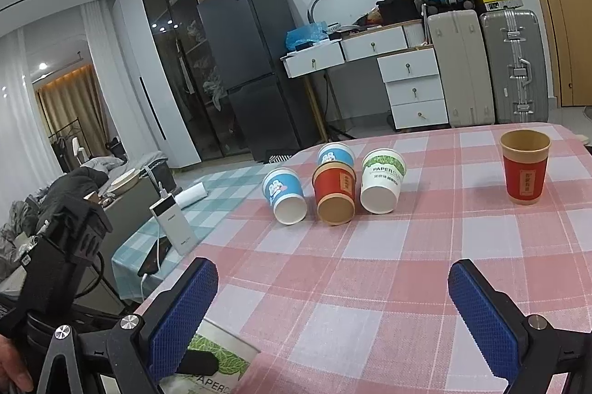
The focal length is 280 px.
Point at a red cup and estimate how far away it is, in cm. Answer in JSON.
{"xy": [334, 194], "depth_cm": 39.7}
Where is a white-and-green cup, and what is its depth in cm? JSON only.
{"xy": [382, 180], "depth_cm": 39.0}
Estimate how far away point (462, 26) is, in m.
1.253
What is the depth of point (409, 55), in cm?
147.8
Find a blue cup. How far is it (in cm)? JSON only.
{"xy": [285, 196], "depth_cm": 43.7}
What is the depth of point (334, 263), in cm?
34.8
